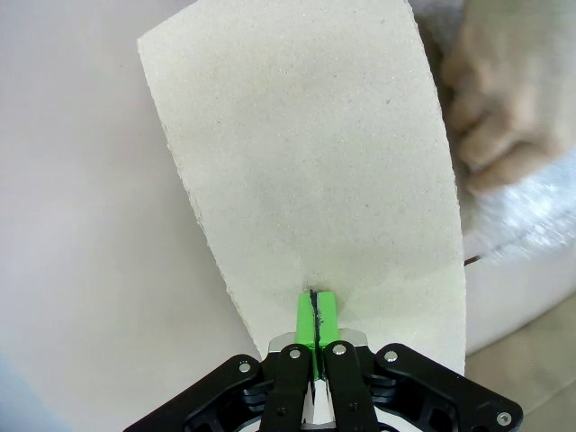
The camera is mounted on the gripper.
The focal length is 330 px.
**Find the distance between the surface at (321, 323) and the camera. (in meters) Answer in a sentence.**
The surface at (321, 323) sits 0.124 meters from the camera.

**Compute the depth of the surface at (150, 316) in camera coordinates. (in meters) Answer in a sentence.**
The estimated depth of the surface at (150, 316) from the camera is 0.260 meters.

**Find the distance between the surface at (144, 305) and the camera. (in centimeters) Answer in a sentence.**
The z-distance from the camera to the surface at (144, 305) is 25.6 centimeters.

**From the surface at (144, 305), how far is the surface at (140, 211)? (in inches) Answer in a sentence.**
As the crow flies, the surface at (144, 305) to the surface at (140, 211) is 3.4 inches.

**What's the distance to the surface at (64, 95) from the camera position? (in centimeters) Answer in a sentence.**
From the lens, the surface at (64, 95) is about 19.8 centimeters away.

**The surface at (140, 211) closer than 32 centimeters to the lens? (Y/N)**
Y.

